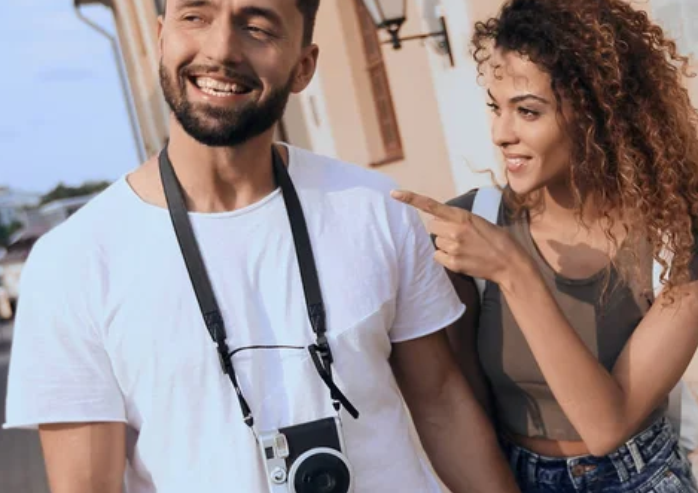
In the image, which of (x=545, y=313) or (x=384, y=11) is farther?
(x=384, y=11)

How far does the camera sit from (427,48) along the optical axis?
24.6ft

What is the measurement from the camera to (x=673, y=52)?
83.1 inches

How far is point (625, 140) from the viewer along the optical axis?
77.4 inches

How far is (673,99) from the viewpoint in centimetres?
202

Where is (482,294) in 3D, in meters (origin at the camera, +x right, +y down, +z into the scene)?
(0.29, 0.10, 2.00)

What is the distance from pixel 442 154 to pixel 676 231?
6.10 metres

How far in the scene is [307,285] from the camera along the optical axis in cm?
165

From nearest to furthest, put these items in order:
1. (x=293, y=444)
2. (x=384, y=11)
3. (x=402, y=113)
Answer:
(x=293, y=444) → (x=384, y=11) → (x=402, y=113)

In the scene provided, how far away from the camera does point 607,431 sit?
5.83 ft

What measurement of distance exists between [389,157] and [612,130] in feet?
23.7

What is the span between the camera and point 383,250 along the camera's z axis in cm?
176

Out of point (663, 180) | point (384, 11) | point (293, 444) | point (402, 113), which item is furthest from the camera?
point (402, 113)

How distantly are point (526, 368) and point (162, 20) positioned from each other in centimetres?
103

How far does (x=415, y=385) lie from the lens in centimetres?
194

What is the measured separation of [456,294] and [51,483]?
872 mm

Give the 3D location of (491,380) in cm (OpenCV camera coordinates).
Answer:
(31, 29, 201)

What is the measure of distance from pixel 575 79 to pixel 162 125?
1858 cm

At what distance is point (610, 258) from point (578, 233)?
0.11 metres

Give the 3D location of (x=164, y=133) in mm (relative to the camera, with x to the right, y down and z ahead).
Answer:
(-3949, -2420, 19444)

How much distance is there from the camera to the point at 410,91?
8197 mm

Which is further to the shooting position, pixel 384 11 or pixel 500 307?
pixel 384 11

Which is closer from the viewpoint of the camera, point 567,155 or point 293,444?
point 293,444
